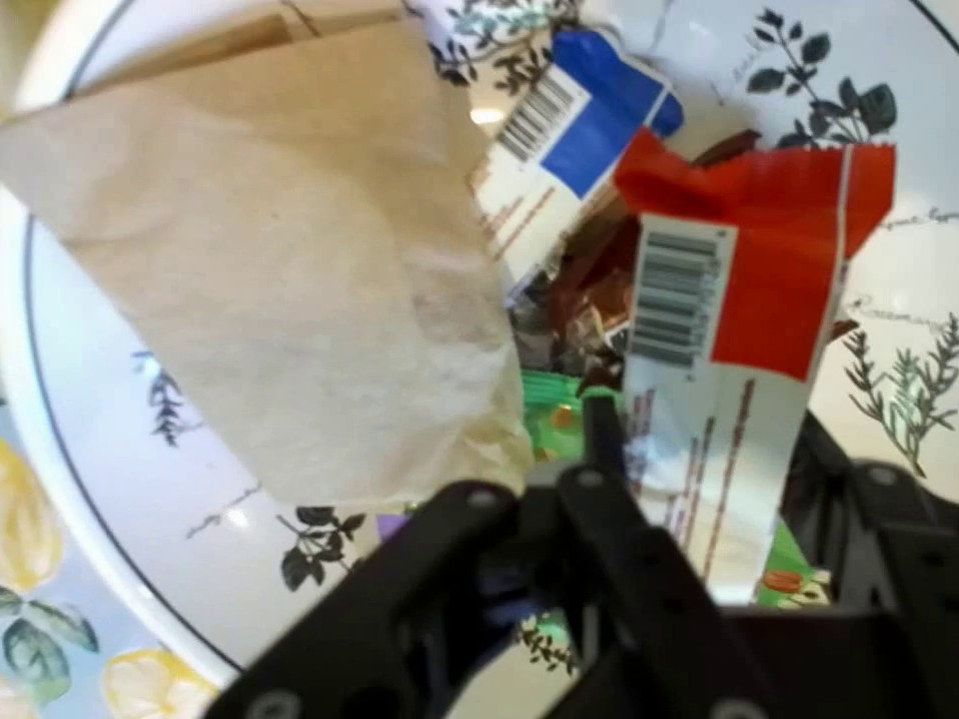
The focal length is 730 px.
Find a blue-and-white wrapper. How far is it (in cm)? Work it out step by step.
Position in the image: (561, 130)
Endpoints: (485, 217), (637, 62)
Span in pixels = sqrt((637 - 485)^2 + (217 - 62)^2) = 217 px
Real span ≈ 6.6 cm
Distance from the camera = focal length * real span / span in pixels = 730 * 6.6 / 217 = 22.2 cm
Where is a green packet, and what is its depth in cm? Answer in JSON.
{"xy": [553, 416], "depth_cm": 26.6}
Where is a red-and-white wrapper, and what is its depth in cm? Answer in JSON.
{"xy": [720, 289], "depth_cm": 14.1}
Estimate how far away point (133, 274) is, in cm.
22.8
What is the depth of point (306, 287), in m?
0.232
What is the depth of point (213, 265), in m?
0.227
